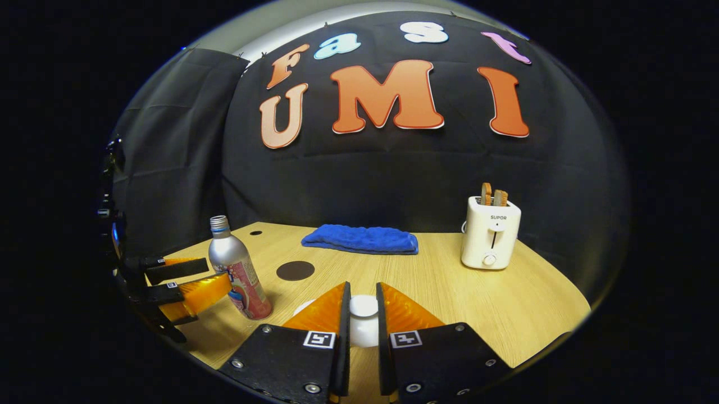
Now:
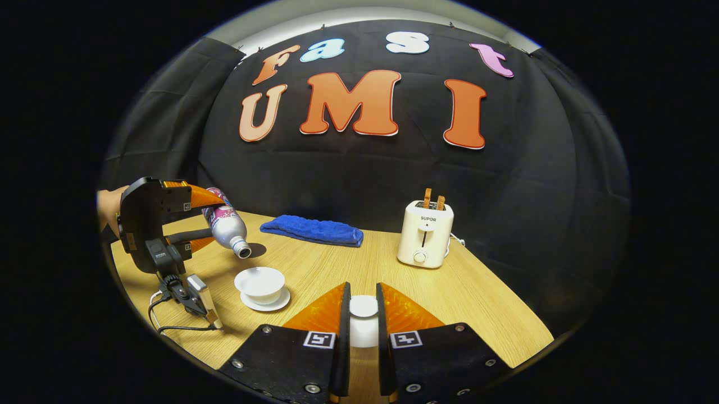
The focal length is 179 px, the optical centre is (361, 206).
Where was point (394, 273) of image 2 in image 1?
[461, 279]
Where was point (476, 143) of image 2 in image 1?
[521, 131]
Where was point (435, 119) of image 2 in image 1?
[477, 108]
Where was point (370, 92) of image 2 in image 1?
[405, 83]
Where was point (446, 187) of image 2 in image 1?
[499, 180]
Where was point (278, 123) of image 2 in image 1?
[305, 125]
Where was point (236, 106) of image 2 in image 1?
[253, 112]
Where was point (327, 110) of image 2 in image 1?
[360, 105]
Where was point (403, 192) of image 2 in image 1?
[456, 189]
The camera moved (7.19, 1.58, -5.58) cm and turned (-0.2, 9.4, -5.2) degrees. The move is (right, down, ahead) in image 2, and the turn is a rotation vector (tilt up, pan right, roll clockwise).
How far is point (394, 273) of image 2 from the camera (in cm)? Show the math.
In image 1: (461, 279)
Lens distortion: too large to triangulate
Depth by eye ≈ 39.1 cm
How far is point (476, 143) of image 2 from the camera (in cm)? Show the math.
In image 1: (521, 131)
Lens distortion: too large to triangulate
Depth by eye ≈ 45.5 cm
